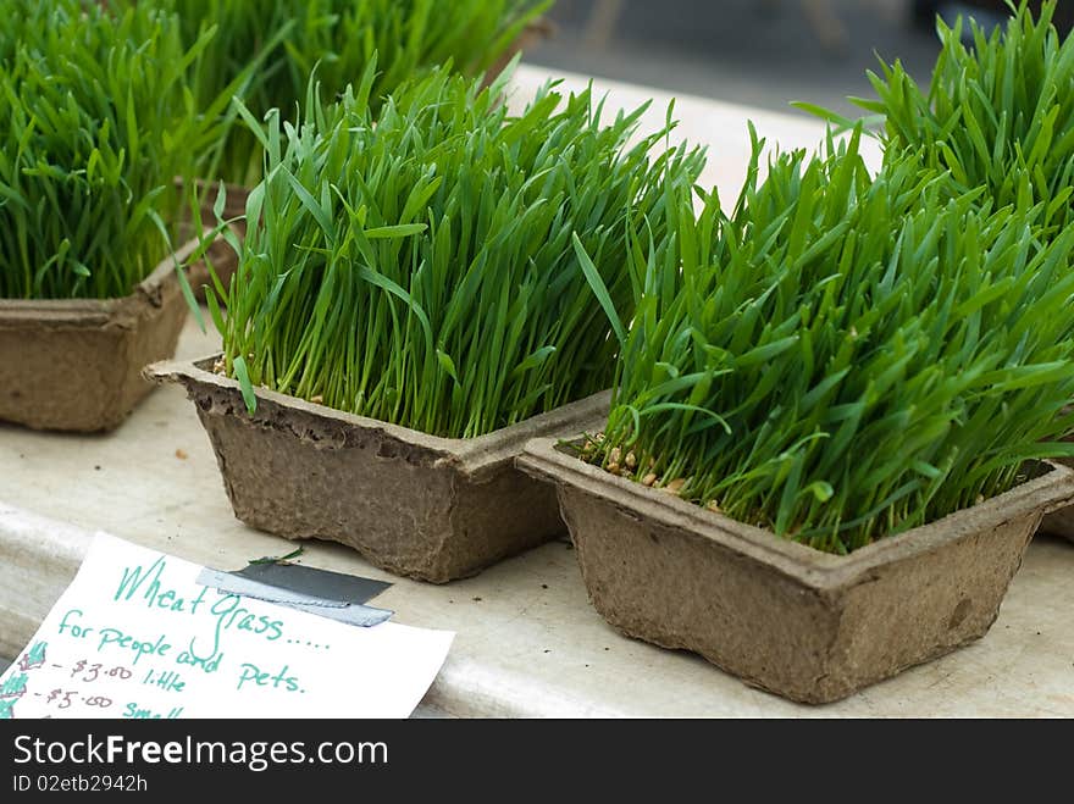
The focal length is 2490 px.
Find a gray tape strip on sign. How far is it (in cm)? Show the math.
Location: (295, 599)
Opposite edges: (198, 577), (388, 619)
Size in the image = sqrt((388 - 198)**2 + (619 - 577)**2) = 195 px
True size ~ 10.0 cm
Depth = focal length * true size / size in the image = 2490 * 10.0 / 195 = 127.7 cm
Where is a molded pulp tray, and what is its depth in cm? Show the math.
Location: (380, 477)
Opposite edges: (149, 371), (559, 517)
Size in the image = sqrt((559 - 149)**2 + (517 - 371)**2) = 435 px
True size ~ 23.1 cm
Depth = focal length * true size / size in the image = 2490 * 23.1 / 435 = 132.2 cm
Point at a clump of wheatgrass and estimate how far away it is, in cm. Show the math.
Location: (443, 254)
Opposite edges: (216, 320), (699, 170)
Size in the image = sqrt((699 - 216)**2 + (320 - 170)**2) = 506 px
True size ~ 26.6 cm
Depth = focal length * true size / size in the image = 2490 * 26.6 / 506 = 130.9 cm
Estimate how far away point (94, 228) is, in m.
1.48
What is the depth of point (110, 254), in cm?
148.2
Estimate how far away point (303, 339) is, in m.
1.33
